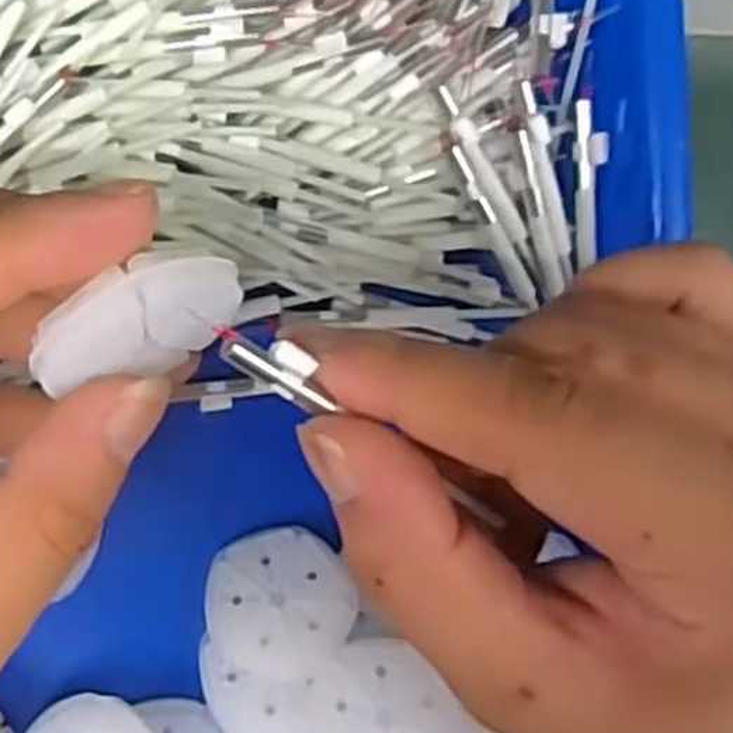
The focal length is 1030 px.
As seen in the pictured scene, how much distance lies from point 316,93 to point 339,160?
0.02m

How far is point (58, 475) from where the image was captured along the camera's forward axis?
0.17 meters

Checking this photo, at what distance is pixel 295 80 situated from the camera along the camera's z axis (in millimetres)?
259

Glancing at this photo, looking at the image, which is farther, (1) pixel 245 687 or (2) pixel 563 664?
(1) pixel 245 687

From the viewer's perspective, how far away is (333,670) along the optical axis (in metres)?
0.27

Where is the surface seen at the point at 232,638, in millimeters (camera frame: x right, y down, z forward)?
(-36, 71, 271)

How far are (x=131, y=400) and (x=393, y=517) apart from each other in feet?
0.16

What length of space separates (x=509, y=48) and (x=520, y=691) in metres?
0.16

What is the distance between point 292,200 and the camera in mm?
262

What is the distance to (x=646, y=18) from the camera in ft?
0.90

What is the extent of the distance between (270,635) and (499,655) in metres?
0.10

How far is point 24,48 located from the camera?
0.773 feet

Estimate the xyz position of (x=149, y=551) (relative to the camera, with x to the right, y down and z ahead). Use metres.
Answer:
(-0.062, 0.052, 0.288)

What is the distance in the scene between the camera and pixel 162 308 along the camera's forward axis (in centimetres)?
17.0

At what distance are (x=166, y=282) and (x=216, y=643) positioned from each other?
136 mm

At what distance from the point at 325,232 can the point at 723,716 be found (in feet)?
0.46

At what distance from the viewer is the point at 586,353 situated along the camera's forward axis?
7.48 inches

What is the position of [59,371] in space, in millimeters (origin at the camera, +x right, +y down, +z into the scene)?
(-52, 1, 169)

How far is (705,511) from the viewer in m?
0.17
